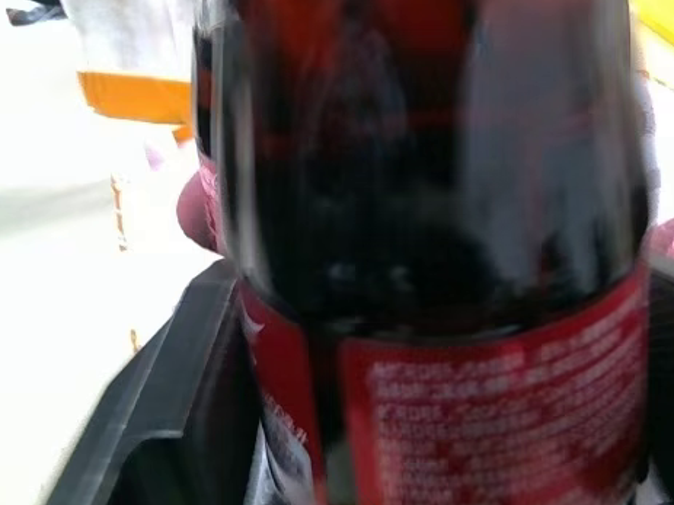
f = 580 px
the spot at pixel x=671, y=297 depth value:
0.067 metres
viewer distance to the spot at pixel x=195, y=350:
0.064 metres
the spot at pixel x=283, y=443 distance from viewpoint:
0.066 metres
